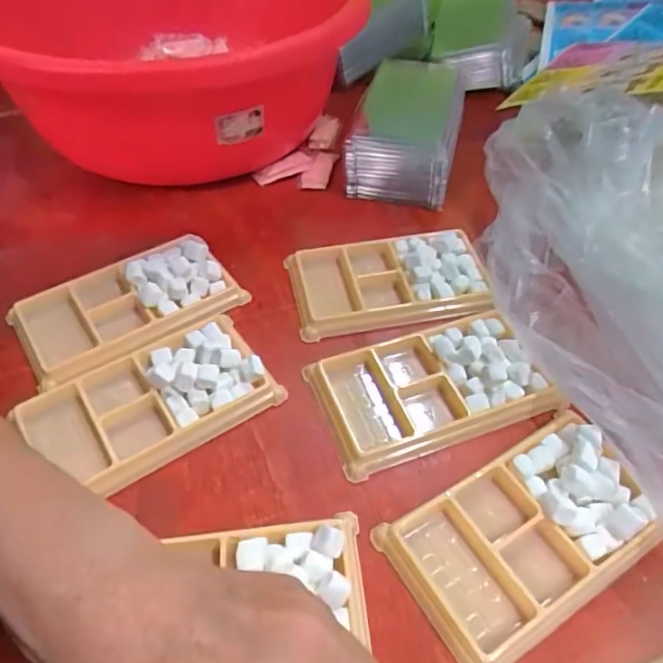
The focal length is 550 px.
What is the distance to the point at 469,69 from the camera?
0.492 m

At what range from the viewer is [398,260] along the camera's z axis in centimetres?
38.1

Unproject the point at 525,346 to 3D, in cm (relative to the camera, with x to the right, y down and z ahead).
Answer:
(11.6, 0.9, 32.6)

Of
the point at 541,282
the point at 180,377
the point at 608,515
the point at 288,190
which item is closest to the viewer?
the point at 608,515

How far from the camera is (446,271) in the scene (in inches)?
14.48

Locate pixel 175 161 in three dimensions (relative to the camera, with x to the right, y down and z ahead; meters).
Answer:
(-0.117, -0.128, 0.420)

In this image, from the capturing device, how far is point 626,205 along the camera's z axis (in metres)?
0.336

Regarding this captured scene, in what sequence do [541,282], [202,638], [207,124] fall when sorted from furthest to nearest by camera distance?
[207,124] > [541,282] > [202,638]

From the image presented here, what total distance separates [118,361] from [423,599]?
216mm

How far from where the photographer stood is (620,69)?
42.4 cm

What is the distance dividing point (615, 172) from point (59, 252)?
0.386 m

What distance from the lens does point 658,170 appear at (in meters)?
0.356

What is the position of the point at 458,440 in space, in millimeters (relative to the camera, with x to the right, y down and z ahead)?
(70, 60, 304)

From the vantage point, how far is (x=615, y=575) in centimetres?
25.1

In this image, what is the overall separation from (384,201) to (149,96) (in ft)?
0.603

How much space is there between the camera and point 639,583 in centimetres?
25.6

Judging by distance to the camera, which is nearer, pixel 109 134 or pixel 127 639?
pixel 127 639

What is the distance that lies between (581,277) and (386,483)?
164mm

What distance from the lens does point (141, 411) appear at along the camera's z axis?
316 millimetres

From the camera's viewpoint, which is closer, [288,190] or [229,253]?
[229,253]

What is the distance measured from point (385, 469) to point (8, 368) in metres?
0.240

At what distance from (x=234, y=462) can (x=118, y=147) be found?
9.81 inches
